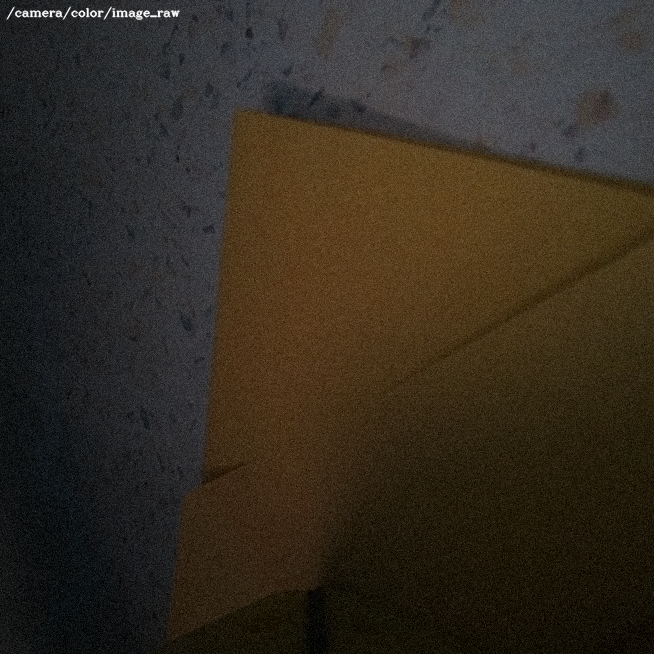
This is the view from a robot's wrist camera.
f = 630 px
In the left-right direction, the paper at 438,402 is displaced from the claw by 13 mm to the right.
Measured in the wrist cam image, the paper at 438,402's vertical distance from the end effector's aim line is 39 mm up.
